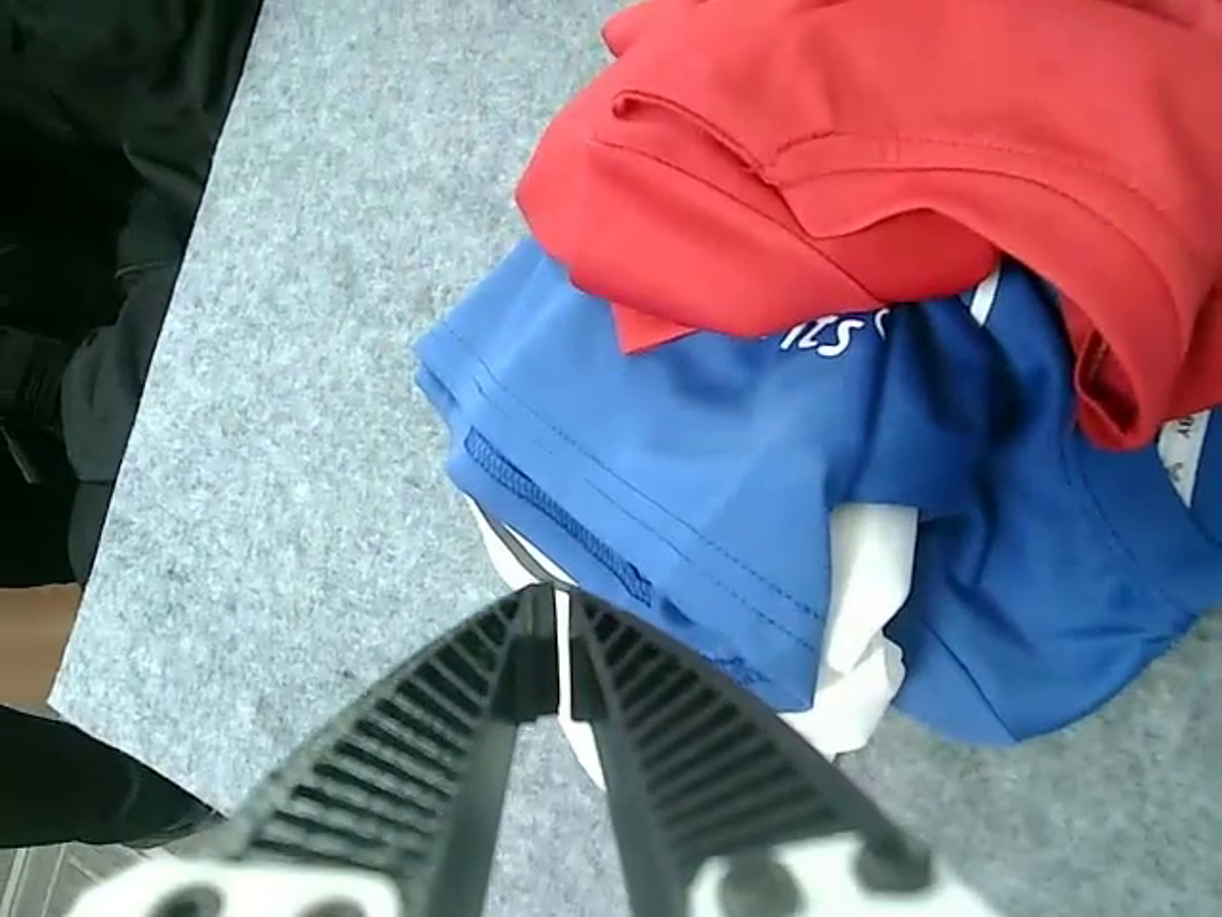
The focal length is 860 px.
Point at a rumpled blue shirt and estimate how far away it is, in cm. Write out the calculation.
Pixel: (728, 478)
Opposite edges: (807, 706), (826, 319)
Size in pixels = sqrt((826 - 807)^2 + (706 - 319)^2) = 387 px
Real size: about 10.0 cm
Depth = focal length * real size / size in pixels = 860 * 10.0 / 387 = 22.2 cm
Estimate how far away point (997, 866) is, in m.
0.251
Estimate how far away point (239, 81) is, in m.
0.415
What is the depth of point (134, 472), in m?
0.408
